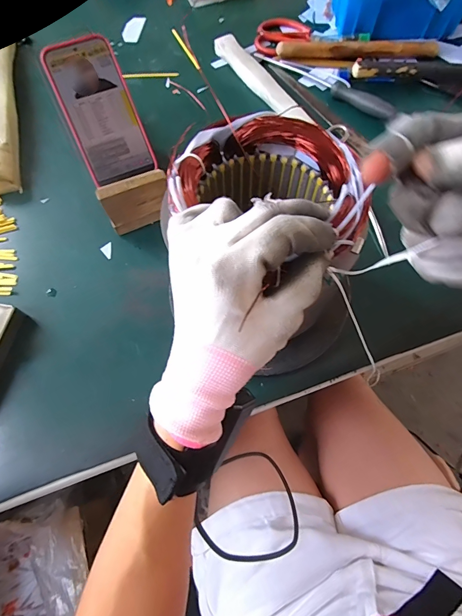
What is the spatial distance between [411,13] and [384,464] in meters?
0.67

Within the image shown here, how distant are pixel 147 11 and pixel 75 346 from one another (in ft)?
1.97

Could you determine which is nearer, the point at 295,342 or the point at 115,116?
the point at 295,342

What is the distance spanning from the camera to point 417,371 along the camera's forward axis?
3.401 ft

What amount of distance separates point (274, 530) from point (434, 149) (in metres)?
0.44

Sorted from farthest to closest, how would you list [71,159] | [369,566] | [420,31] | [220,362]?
[420,31] → [71,159] → [369,566] → [220,362]

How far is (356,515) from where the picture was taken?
45.9cm

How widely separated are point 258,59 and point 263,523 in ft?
2.19

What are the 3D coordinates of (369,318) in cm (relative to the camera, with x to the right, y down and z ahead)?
(15.8, 1.2, 39.0)

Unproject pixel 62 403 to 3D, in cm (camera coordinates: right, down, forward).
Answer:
(-18.3, 10.4, 37.0)

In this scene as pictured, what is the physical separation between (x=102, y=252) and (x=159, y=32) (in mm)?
427

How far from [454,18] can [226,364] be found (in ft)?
2.21

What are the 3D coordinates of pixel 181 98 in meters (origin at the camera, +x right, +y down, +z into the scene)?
(-0.076, -0.319, 0.519)

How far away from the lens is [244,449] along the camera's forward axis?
47.9 cm

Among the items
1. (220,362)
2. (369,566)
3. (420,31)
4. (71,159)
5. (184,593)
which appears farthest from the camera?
(420,31)

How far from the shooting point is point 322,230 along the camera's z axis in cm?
19.6

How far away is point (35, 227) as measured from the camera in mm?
436

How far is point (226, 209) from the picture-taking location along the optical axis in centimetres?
20.1

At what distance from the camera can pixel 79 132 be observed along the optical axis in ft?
1.33

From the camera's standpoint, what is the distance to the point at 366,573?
15.02 inches

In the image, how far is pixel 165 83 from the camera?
1.739ft

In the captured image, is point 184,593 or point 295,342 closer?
point 184,593

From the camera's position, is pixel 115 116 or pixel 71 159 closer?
pixel 115 116
